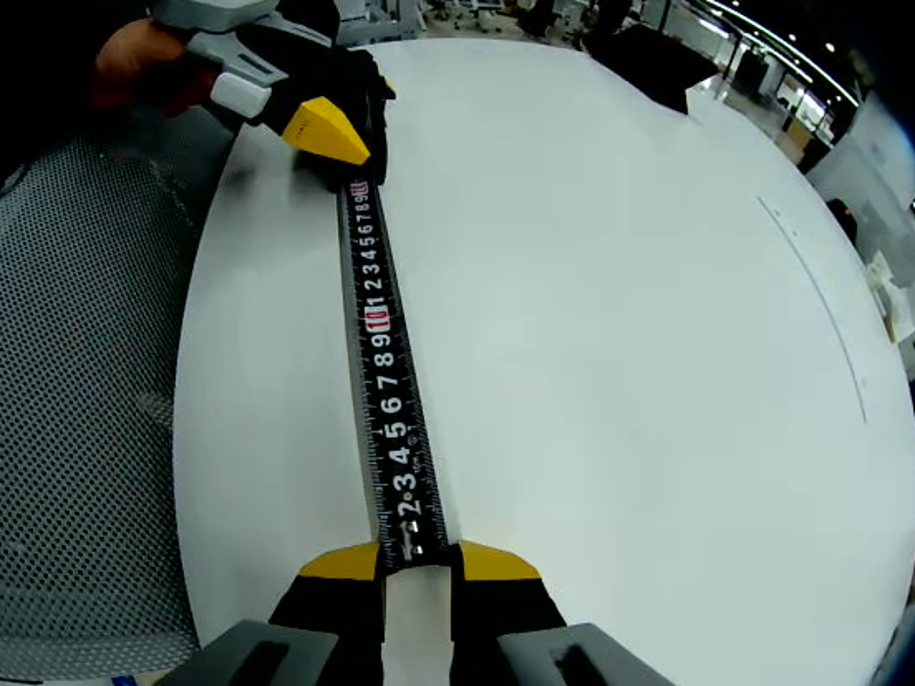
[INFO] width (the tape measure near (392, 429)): 2.4 cm.
